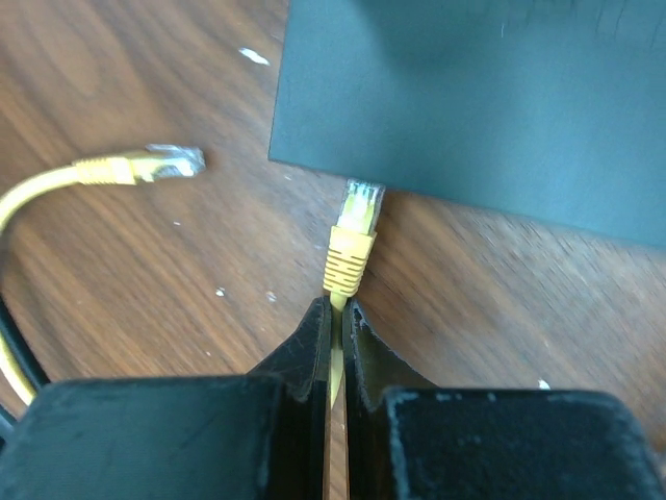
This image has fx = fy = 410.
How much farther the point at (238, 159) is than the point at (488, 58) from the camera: 4.3 cm.
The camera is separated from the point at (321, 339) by 10.5 cm.
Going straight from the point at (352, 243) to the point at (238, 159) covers 5.4 cm.
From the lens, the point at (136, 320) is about 18.0 cm away.
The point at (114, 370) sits 19.4 cm from the camera.
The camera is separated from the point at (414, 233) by 14.0 cm.
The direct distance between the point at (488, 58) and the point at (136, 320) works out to 16.9 cm.
